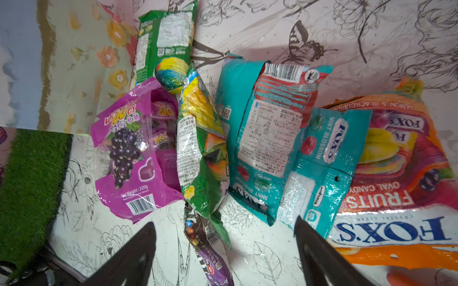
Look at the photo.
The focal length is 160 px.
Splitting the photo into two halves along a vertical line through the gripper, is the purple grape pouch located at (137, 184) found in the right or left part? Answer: left
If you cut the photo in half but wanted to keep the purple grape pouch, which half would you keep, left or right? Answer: left
